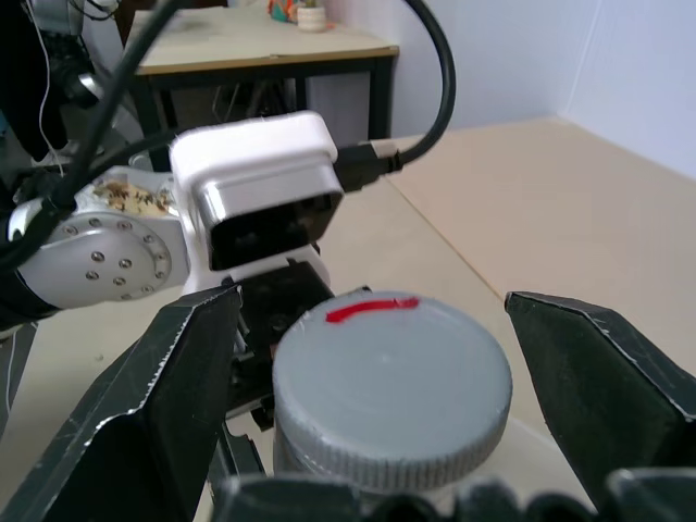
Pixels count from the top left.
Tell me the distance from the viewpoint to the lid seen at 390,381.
8.2 cm
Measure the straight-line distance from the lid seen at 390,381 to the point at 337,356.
1.2 cm
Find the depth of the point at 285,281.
15.9 cm
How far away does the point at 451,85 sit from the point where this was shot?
17.2 cm
